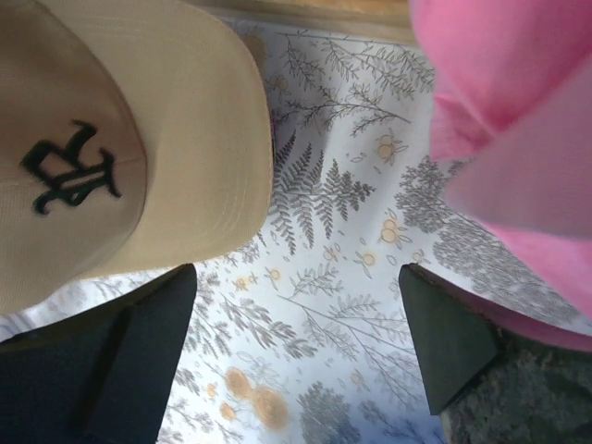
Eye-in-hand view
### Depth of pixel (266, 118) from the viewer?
approx. 0.209 m

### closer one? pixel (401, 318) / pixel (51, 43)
pixel (51, 43)

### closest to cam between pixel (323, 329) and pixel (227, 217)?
pixel (227, 217)

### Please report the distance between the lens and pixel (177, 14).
approx. 0.197 m

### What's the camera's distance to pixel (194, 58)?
approx. 0.201 m

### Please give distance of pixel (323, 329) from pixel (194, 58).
approx. 0.217 m

